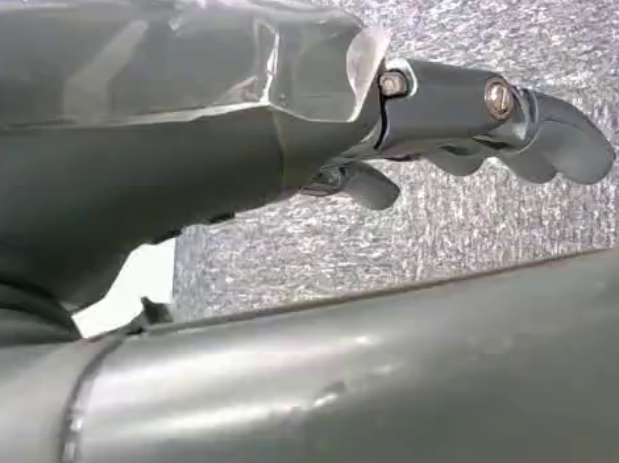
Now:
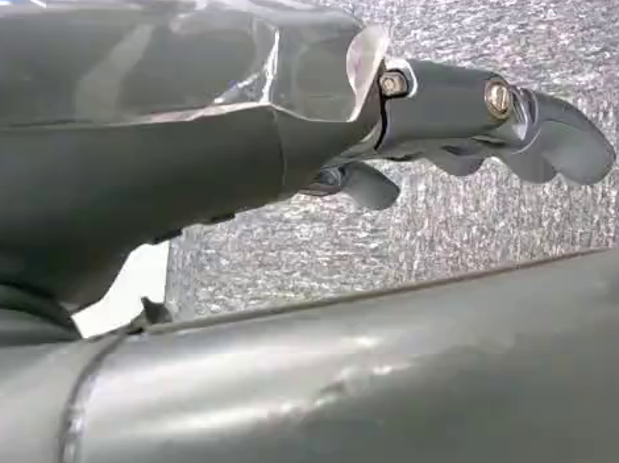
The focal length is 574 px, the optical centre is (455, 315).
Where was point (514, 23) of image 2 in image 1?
[505, 27]
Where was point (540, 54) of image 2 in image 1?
[533, 57]
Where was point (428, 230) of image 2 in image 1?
[430, 236]
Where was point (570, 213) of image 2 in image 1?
[571, 211]
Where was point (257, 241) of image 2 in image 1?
[261, 257]
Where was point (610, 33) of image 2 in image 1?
[601, 32]
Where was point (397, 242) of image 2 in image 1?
[399, 250]
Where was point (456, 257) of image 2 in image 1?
[458, 261]
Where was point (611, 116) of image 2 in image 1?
[606, 113]
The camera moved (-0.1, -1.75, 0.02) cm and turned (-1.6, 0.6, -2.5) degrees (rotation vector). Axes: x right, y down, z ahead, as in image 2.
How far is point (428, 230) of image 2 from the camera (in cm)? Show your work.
Match in image 1: (430, 236)
Lens distortion: small
With the camera's turn undone = (430, 236) rotated by (1.6, -0.6, 2.5) degrees = (428, 218)
Disparity in y = 218 - 230 = -12 px
Pixels from centre = 218 - 315 = -97 px
Depth = (focal length · move down - pixels from centre · move ahead) / disparity = (574 · (-1.75) - (-97) · 0.02) / (-12) = (-1004.5 - (-1.94)) / (-12) = -1002.56 / (-12) = 83.5 cm
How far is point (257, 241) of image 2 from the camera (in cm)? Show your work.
Match in image 1: (261, 257)
Lens distortion: small
With the camera's turn undone = (261, 257) rotated by (1.6, -0.6, 2.5) degrees = (257, 232)
Disparity in y = 232 - 241 = -9 px, too small to triangulate
Depth ≈ 106.5 cm
